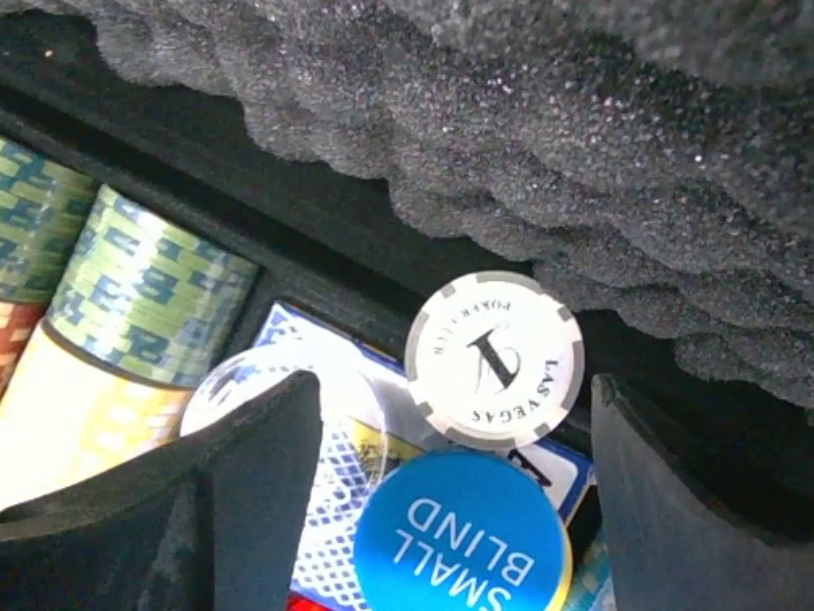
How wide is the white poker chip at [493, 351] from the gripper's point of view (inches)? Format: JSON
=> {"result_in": 1.6}
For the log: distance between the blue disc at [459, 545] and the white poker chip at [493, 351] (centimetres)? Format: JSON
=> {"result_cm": 4.8}
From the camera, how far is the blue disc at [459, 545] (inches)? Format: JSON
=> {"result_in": 6.5}
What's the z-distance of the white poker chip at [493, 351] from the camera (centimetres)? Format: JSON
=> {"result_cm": 15.6}
